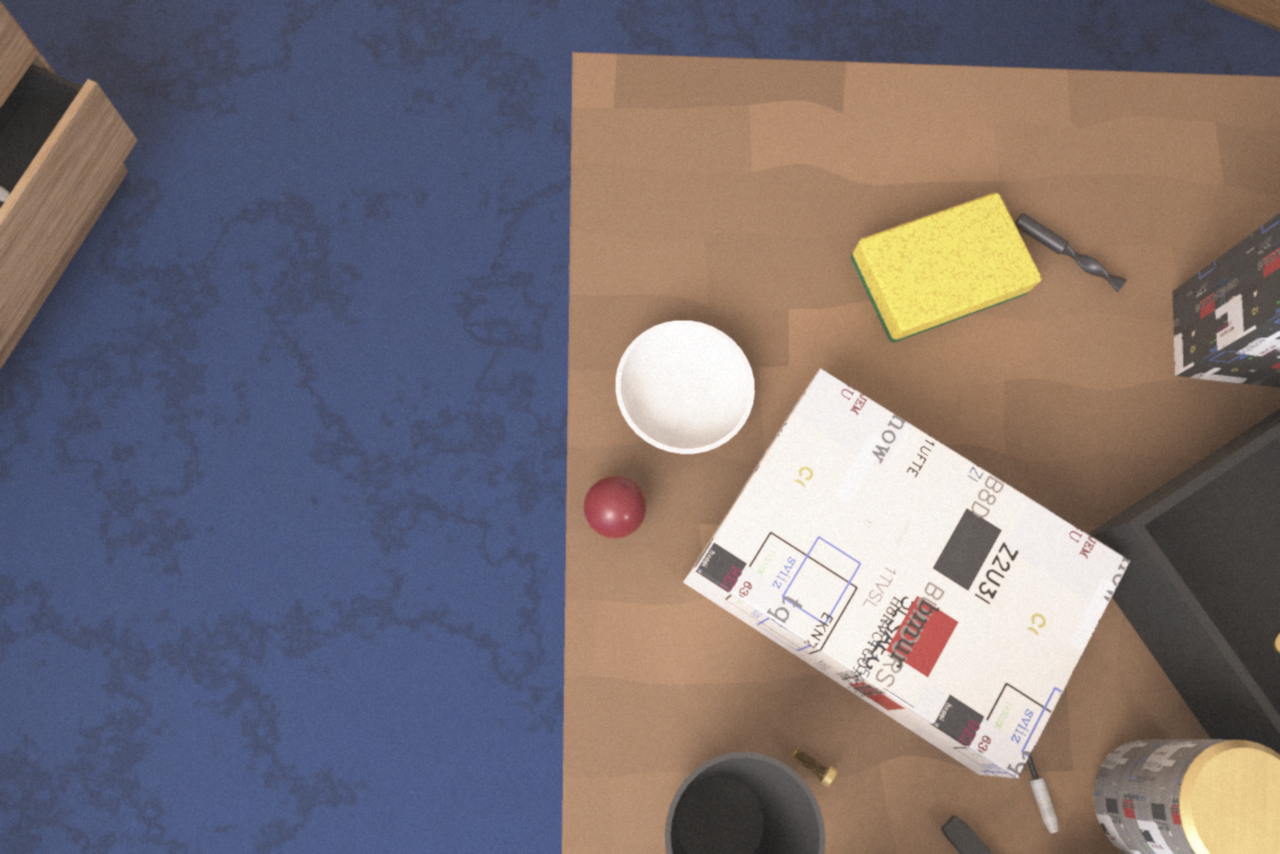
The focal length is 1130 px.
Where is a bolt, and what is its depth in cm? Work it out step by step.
Position in the image: (815, 767)
Edge pixels: (792, 752), (833, 779)
Size in the image = sqrt((833 - 792)^2 + (779 - 752)^2) = 49 px
Actual size: about 2.9 cm
Distance = focal length * actual size / size in the image = 1130 * 2.9 / 49 = 66.9 cm
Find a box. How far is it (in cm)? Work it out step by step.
Position in the image: (910, 577)
Edge pixels: (749, 477), (1069, 676)
Size in the image = sqrt((1069 - 749)^2 + (676 - 477)^2) = 377 px
Actual size: about 21.8 cm
Distance = focal length * actual size / size in the image = 1130 * 21.8 / 377 = 65.3 cm
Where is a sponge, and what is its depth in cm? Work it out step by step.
Position in the image: (944, 267)
Edge pixels: (868, 294), (1021, 238)
Size in the image = sqrt((1021 - 868)^2 + (294 - 238)^2) = 163 px
Actual size: about 11.2 cm
Distance = focal length * actual size / size in the image = 1130 * 11.2 / 163 = 77.6 cm
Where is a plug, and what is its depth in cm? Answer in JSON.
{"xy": [1043, 799], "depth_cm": 69.1}
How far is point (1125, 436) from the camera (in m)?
0.766
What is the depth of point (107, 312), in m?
1.626
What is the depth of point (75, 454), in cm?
156.9
